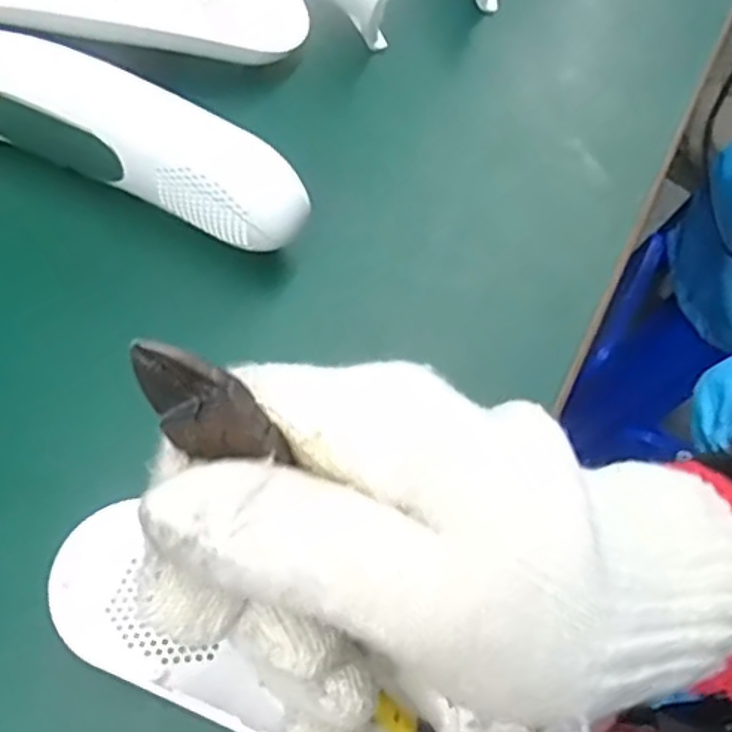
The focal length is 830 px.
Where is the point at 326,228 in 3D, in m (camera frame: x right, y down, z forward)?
(-0.016, -0.055, 0.333)

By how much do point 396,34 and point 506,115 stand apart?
0.064m

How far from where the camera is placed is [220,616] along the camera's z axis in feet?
0.595

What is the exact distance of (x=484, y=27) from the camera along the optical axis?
39.6 centimetres

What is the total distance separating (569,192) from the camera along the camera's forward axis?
35.2 centimetres

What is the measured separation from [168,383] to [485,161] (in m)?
0.226

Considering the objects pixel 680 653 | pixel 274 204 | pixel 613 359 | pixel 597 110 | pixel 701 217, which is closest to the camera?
pixel 680 653

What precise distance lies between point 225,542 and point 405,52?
28.5cm

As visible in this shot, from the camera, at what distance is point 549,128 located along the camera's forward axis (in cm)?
37.2

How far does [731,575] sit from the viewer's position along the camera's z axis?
0.643 feet

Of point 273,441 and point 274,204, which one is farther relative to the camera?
point 274,204

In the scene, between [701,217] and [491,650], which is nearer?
[491,650]

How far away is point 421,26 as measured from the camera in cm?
38.9

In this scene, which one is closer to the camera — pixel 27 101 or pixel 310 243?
pixel 27 101

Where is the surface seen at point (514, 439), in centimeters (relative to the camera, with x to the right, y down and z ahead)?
(3.4, 1.7, 19.5)

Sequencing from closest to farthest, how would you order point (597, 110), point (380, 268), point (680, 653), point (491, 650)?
point (491, 650), point (680, 653), point (380, 268), point (597, 110)

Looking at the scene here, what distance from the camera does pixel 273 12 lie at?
1.188ft

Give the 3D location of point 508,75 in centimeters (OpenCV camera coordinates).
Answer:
(6.4, -13.3, 38.7)

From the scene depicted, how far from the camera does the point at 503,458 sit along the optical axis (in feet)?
0.616

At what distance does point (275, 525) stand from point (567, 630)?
0.062 m

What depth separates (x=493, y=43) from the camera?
39.4cm

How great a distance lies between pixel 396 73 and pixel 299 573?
0.273m

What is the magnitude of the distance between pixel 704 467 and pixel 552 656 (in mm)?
78
